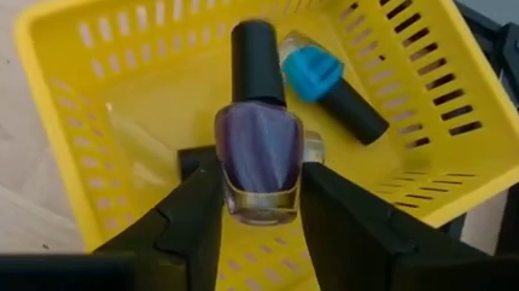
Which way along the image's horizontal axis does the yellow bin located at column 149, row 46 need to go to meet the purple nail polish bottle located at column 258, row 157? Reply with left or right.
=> right
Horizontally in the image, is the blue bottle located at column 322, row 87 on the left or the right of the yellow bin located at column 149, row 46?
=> right
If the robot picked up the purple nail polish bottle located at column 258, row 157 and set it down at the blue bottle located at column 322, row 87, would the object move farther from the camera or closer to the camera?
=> farther
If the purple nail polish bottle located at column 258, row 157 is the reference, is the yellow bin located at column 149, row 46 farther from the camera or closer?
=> farther
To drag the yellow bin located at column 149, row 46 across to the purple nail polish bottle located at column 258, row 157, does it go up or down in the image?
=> down
